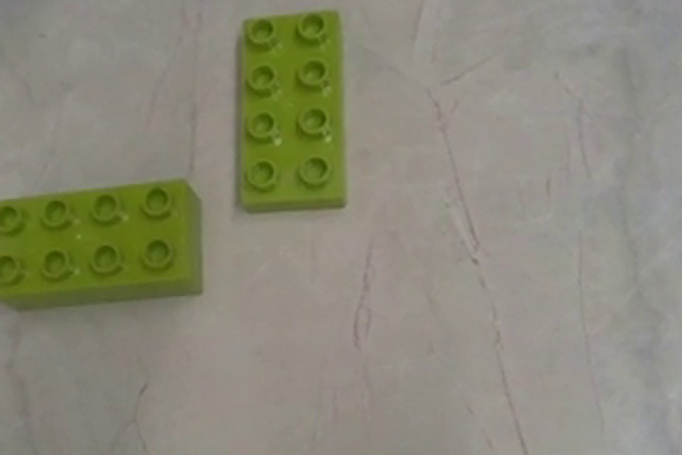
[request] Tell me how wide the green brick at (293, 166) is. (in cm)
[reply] 3.1 cm
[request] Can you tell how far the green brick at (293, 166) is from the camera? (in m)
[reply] 0.253 m
